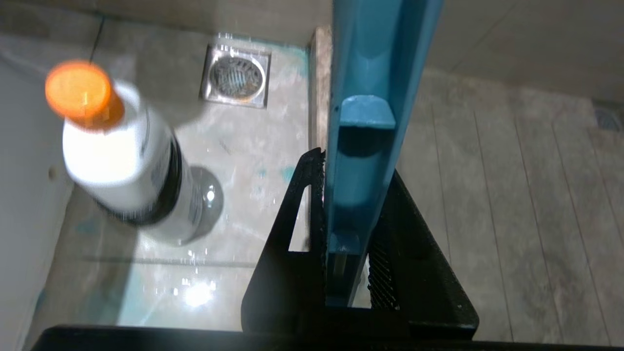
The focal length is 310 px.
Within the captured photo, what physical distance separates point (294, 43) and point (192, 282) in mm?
387

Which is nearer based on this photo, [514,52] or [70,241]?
[70,241]

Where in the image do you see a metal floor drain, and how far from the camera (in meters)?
[236,75], 0.477 meters

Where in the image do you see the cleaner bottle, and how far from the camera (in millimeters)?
[124, 170], 195 millimeters

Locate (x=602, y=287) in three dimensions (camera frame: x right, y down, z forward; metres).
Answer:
(0.443, 0.170, 0.492)

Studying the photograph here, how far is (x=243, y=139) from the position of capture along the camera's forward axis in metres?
0.45

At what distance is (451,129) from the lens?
540 mm

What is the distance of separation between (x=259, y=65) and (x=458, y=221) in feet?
1.28

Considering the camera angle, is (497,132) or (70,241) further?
(497,132)

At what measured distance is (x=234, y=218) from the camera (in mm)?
409

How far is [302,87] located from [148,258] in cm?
31.9

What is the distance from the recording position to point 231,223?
407mm

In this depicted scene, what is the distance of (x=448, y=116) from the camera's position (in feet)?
1.80

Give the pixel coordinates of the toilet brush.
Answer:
[363,146]

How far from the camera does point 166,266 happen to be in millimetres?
375

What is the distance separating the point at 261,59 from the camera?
1.624ft

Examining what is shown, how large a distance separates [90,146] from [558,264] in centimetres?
61.4

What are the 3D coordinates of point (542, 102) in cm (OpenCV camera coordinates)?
(43.7, -14.7, 60.8)

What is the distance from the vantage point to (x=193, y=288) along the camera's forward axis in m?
0.37
